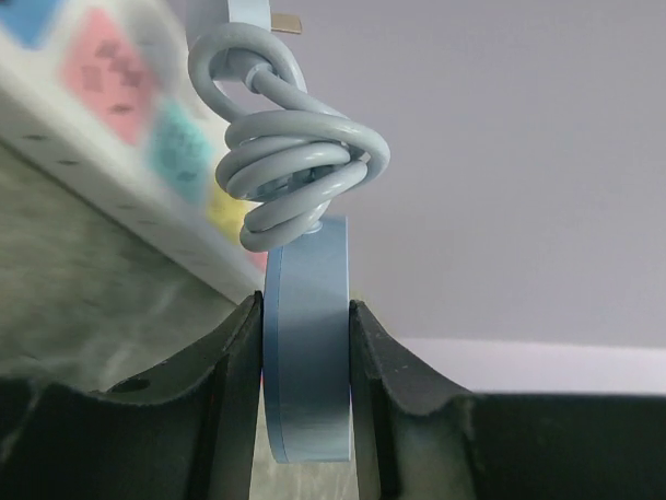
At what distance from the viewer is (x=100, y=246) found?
0.570ft

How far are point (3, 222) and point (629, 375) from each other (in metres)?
0.973

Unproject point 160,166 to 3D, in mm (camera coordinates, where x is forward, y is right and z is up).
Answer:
(165, -67, 32)

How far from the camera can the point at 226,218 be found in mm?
212

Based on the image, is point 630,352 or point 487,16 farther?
point 630,352

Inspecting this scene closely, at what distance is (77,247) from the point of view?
0.163 metres

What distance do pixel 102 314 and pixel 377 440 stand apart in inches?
5.63

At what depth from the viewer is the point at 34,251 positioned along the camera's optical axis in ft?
0.480

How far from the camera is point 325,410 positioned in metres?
0.133

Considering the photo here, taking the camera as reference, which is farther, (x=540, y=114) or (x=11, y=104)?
(x=540, y=114)

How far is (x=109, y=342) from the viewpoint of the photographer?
0.584 feet

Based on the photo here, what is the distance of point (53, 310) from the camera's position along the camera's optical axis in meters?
0.153

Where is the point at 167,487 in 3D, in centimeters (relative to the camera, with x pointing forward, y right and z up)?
(6.2, -2.4, -3.5)

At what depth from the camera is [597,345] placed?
796mm

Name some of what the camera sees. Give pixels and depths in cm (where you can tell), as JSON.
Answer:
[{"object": "disc", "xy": [306, 362], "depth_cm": 13.0}, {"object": "coiled grey cord", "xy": [294, 167]}, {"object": "bare brass prong", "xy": [288, 24], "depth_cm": 17.6}]

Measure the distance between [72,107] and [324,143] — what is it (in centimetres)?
7.8

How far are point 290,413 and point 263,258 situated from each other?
0.129m

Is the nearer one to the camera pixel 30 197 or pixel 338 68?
pixel 30 197
